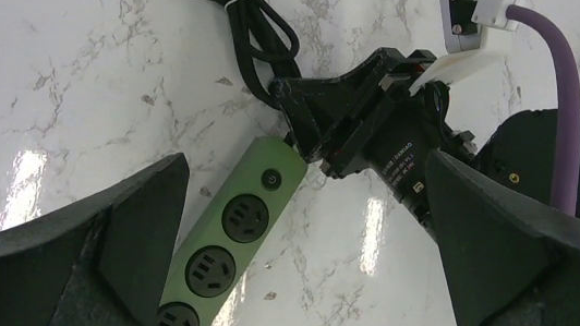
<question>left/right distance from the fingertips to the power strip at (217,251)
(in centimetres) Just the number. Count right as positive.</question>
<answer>-6.6</answer>
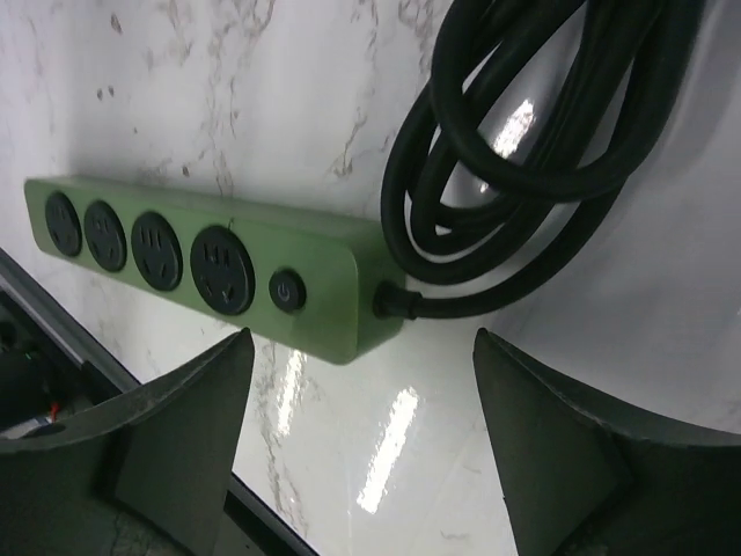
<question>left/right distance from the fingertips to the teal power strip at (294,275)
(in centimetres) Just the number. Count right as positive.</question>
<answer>-2.3</answer>
